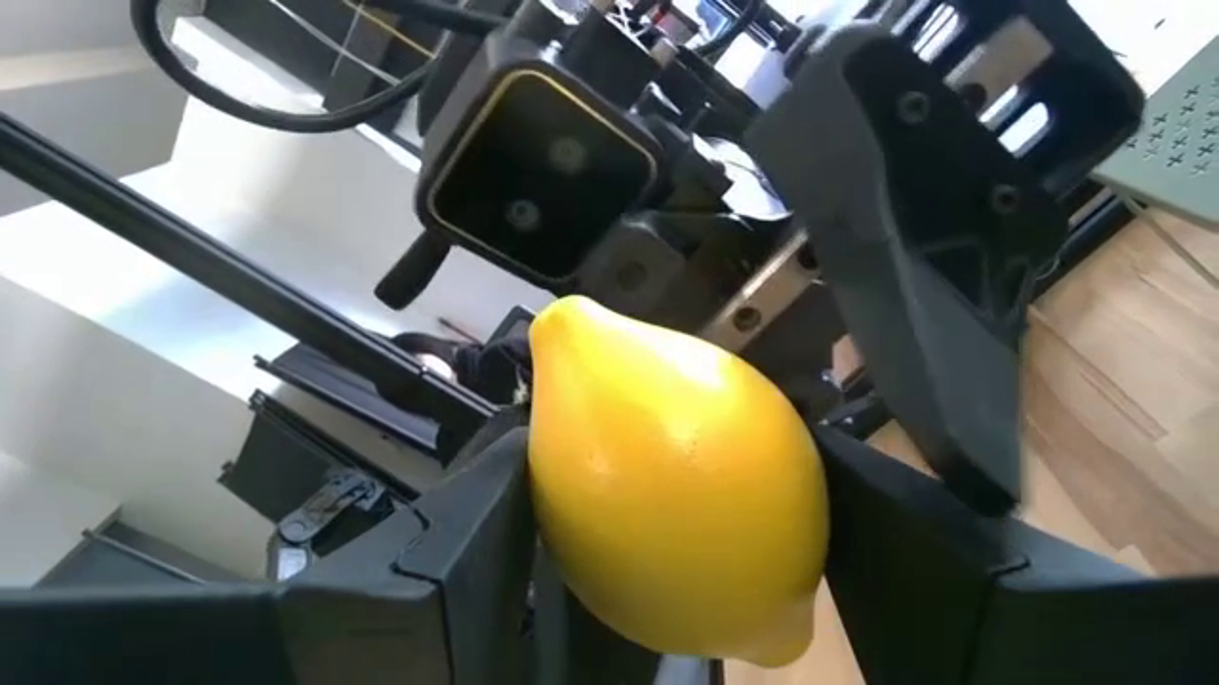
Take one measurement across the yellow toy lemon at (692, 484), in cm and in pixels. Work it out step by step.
Physical span ≈ 4.3 cm
Opposite edges: (528, 463), (827, 502)
Span in pixels = √((827 − 528)² + (502 − 463)²) = 302 px
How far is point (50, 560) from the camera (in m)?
2.552
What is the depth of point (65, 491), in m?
2.768
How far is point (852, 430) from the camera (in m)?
0.601
